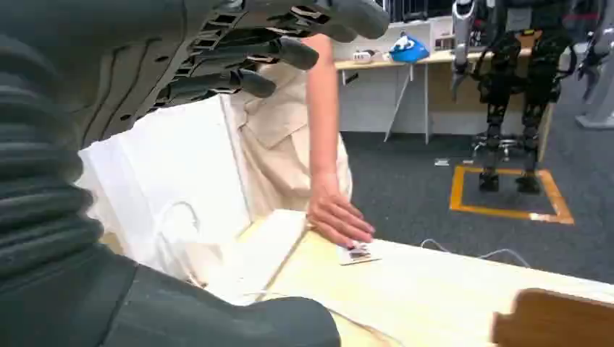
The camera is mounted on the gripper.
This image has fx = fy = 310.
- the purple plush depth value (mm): not visible
- camera-to-point (274, 122) distance (mm): 739
